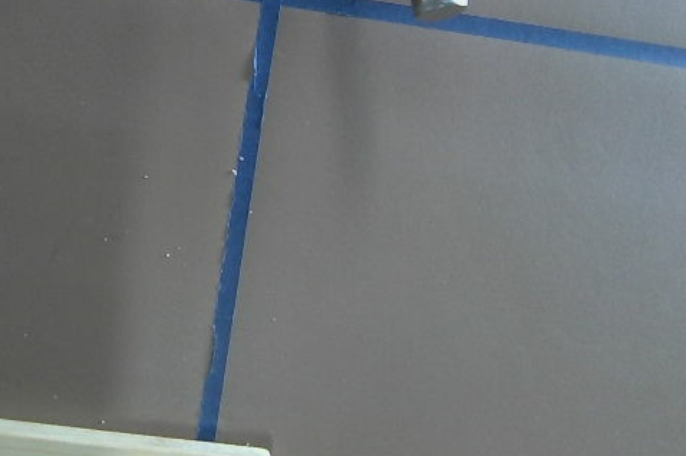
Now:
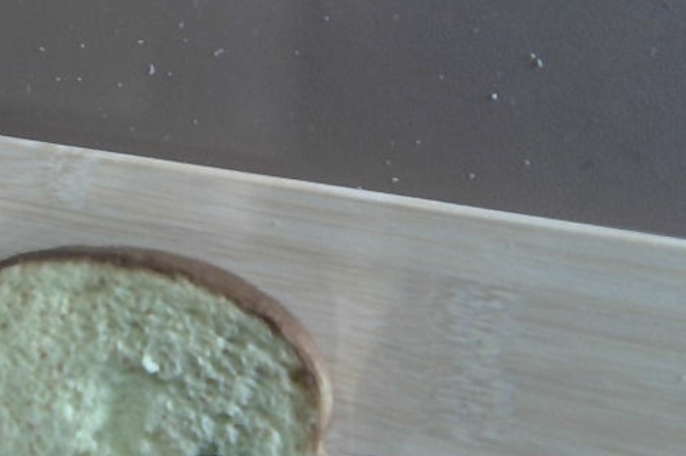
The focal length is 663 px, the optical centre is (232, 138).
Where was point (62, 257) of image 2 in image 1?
out of view
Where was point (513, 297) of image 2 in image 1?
out of view
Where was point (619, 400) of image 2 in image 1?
out of view
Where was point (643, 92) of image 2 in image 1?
[21, 354]
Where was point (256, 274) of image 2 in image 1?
out of view
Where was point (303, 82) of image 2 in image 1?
out of view
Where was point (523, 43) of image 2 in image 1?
out of view
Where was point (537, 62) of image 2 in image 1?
out of view
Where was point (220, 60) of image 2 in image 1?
out of view
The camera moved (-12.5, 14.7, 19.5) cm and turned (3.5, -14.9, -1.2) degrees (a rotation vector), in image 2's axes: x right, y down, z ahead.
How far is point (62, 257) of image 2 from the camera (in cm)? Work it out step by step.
Match in image 1: out of view, so can't triangulate
Depth ≈ 16.4 cm
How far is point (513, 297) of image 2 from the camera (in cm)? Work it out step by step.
Match in image 1: out of view, so can't triangulate
Depth ≈ 15.9 cm
